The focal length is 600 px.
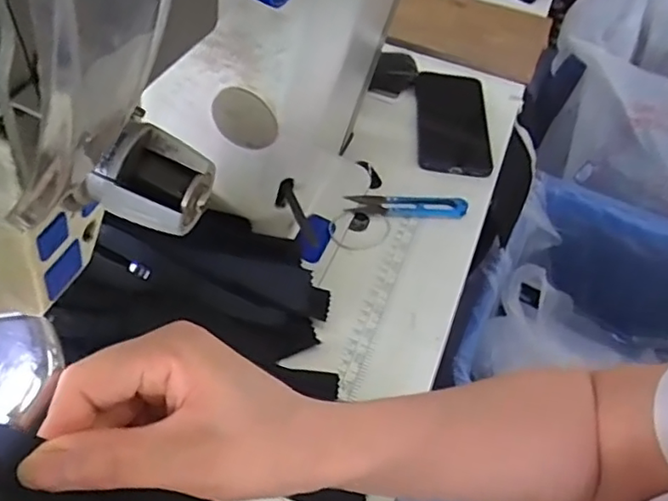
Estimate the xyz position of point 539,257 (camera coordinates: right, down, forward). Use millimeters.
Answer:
(330, 12, 958)

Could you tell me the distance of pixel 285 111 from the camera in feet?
1.324

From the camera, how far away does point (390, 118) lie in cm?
71.1

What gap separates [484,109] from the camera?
0.758 metres

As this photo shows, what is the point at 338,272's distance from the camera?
0.525 m

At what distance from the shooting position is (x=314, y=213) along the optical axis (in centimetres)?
56.7

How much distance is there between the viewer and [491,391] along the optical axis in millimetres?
362

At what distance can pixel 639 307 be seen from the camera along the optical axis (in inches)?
38.53

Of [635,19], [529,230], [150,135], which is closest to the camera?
[150,135]

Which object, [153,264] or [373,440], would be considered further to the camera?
[153,264]

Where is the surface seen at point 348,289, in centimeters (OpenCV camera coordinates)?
(1.3, 3.3, 51.3)

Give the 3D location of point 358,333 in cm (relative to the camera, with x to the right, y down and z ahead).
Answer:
(2.0, 6.8, 48.8)

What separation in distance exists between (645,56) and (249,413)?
3.628 ft

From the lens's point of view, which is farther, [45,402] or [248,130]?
[248,130]

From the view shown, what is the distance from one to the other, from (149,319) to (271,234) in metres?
0.125

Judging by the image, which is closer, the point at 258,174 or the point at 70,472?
the point at 70,472

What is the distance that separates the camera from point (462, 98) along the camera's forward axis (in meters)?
0.753

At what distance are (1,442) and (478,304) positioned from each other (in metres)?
0.619

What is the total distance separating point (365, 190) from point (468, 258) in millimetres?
125

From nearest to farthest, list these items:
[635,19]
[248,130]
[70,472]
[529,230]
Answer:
[70,472]
[248,130]
[529,230]
[635,19]

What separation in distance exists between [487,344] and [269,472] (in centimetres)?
52.5

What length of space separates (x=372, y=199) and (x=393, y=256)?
7.5cm

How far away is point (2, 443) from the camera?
21.4cm
